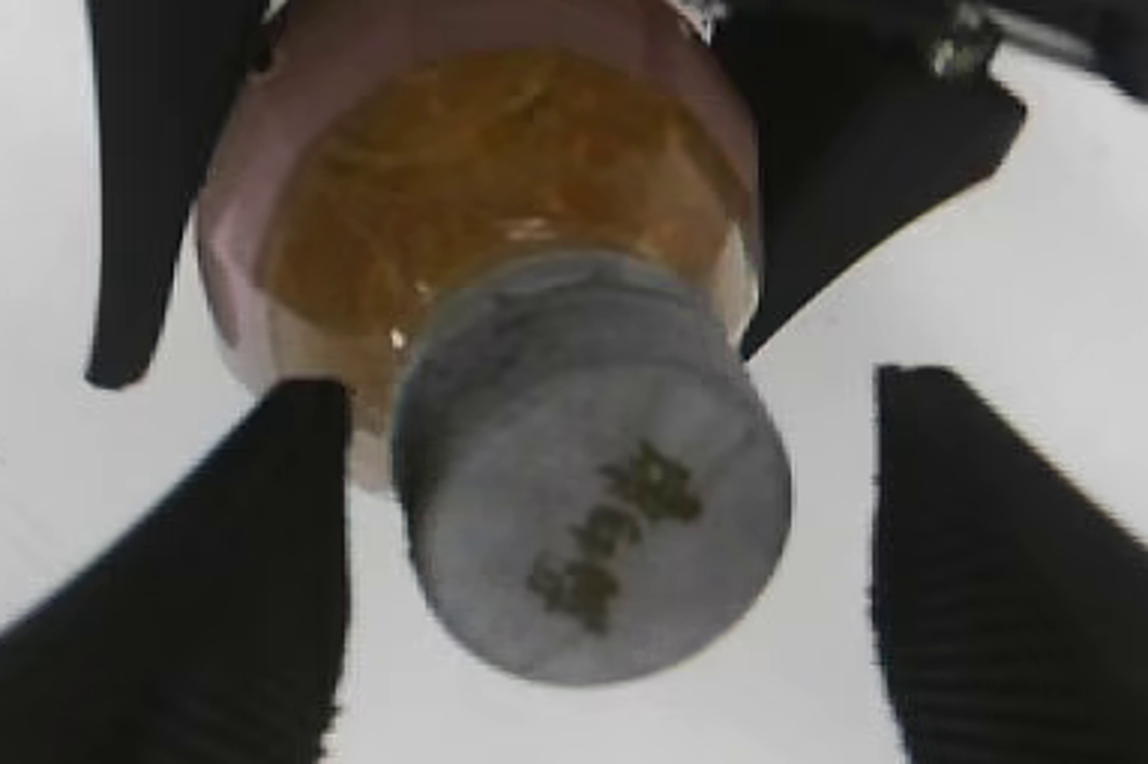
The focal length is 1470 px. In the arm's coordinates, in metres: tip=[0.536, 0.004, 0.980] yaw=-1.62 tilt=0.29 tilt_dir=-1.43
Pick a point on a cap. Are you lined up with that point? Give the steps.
Cap: at (591, 468)
Where the gripper would land: (622, 492)
Offset right in the picture ≈ -0.007 m
Offset up in the picture ≈ 0.011 m
Picture right, in the arm's axes = (cos(yaw), sin(yaw)) = (cos(-1.62), sin(-1.62)) = (-0.049, -0.999)
Picture up, in the arm's axes = (-sin(yaw), cos(yaw)) = (0.999, -0.049)
Move = offset right × picture right + offset up × picture up = -0.007 × (-0.049, -0.999) + 0.011 × (0.999, -0.049) = (0.011, 0.006) m
Goal = tip + move = (0.536, 0.004) + (0.011, 0.006) = (0.547, 0.010) m
Distance to move = √(0.011² + 0.006²) = 0.013 m
Lined up (within 0.02 m)? 0.013 < 0.02, so yes
